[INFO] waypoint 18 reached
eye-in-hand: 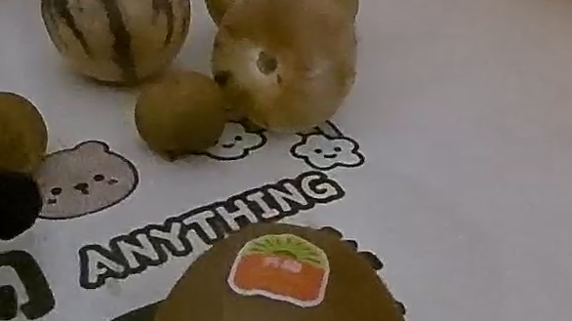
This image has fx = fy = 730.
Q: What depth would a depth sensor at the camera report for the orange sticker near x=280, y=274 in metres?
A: roughly 0.135 metres
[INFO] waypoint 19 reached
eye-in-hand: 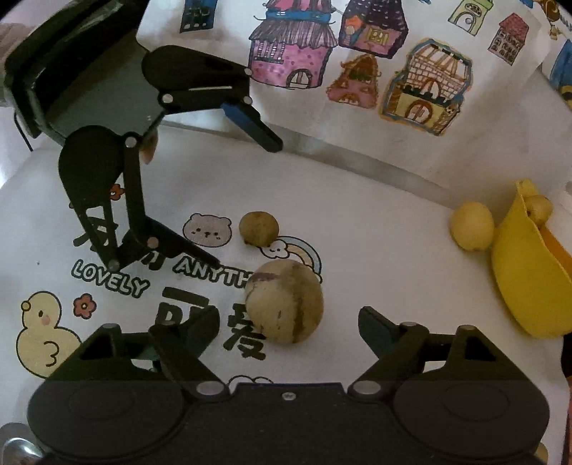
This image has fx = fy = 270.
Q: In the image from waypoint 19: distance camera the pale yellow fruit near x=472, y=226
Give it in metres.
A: roughly 0.245 metres
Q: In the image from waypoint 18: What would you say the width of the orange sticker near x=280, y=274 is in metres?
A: roughly 0.018 metres
